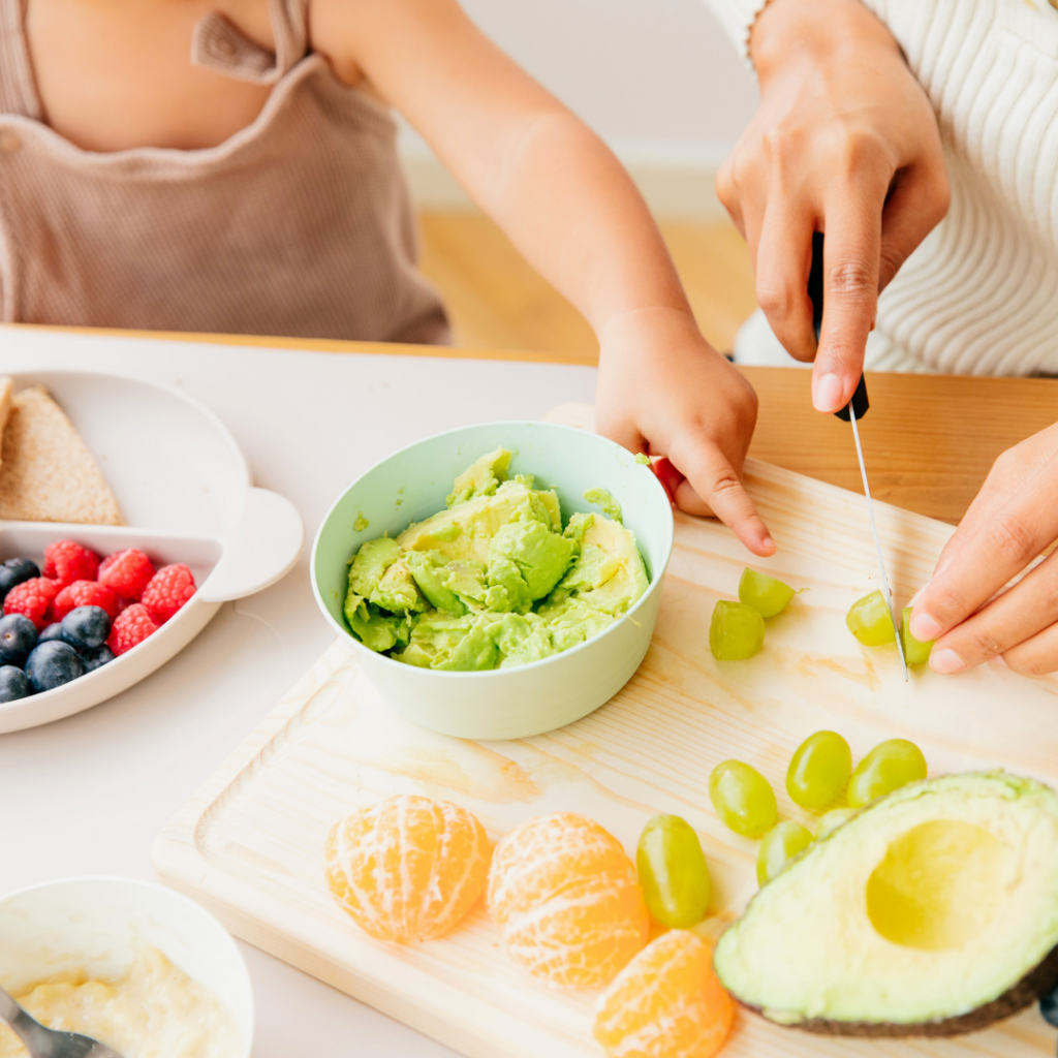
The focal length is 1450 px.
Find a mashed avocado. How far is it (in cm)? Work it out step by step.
Location: (493, 576)
Opposite edges: (345, 608), (636, 548)
Size in the image = √((636 − 345)² + (608 − 548)²) = 297 px
Physical size ≈ 8.7 cm
Depth = focal length × physical size / size in the image = 1450 × 8.7 / 297 = 42.5 cm
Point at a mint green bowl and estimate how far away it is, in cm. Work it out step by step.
Location: (536, 679)
Opposite edges: (464, 429), (539, 734)
Size in the image = √((539 − 464)² + (734 − 429)²) = 314 px
Physical size ≈ 9.2 cm
Depth = focal length × physical size / size in the image = 1450 × 9.2 / 314 = 42.5 cm
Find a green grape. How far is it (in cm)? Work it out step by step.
Location: (673, 872)
Opposite edges: (661, 816), (685, 928)
Size in the image = √((685 − 661)² + (928 − 816)²) = 115 px
Physical size ≈ 2.9 cm
Depth = focal length × physical size / size in the image = 1450 × 2.9 / 115 = 36.6 cm
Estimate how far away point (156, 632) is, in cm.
44.3
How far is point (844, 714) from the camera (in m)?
0.417
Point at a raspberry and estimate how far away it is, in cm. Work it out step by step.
Location: (86, 598)
Opposite edges: (55, 600), (118, 598)
Size in the image = √((118 − 55)² + (600 − 598)²) = 63 px
Physical size ≈ 2.0 cm
Depth = focal length × physical size / size in the image = 1450 × 2.0 / 63 = 46.0 cm
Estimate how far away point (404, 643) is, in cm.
42.1
